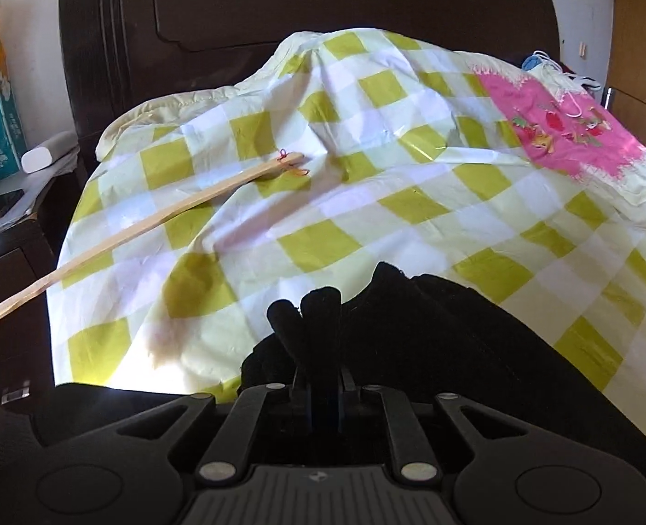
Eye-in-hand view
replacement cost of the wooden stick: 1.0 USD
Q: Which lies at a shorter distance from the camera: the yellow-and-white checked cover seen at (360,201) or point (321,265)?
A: point (321,265)
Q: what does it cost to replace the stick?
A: 1.0 USD
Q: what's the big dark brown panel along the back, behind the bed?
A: It's the bed's headboard.
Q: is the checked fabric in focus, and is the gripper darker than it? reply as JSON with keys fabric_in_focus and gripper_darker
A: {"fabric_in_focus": true, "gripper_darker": true}
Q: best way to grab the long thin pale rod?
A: Grip across its thickness, near mid-length.
